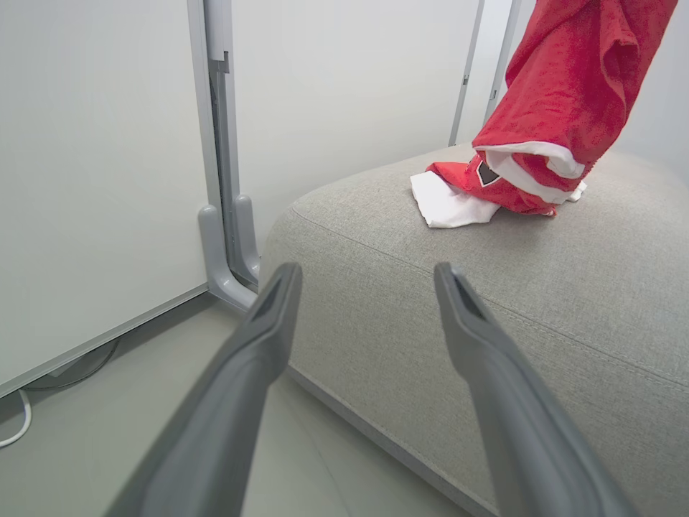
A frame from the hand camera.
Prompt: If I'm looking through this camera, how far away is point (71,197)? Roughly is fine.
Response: about 498mm

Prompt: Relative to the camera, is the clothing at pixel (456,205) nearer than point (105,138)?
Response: yes

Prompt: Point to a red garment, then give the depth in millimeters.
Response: (566,86), 265mm

